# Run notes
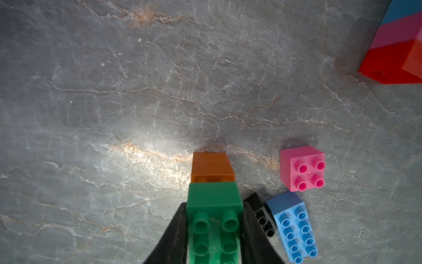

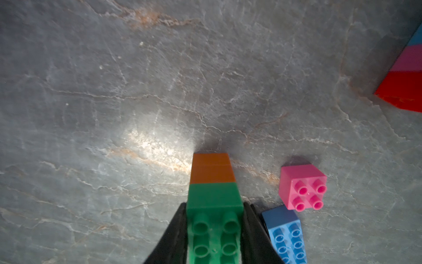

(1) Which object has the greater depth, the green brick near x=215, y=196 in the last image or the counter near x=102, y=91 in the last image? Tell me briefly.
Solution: the counter
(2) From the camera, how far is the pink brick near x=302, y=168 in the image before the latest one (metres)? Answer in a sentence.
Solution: It's roughly 0.130 metres from the lens.
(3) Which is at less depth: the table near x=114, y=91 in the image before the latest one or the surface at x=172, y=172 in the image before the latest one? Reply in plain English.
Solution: the table near x=114, y=91 in the image before the latest one
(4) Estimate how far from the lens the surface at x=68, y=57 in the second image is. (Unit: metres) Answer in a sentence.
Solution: I'd say 0.102 metres.
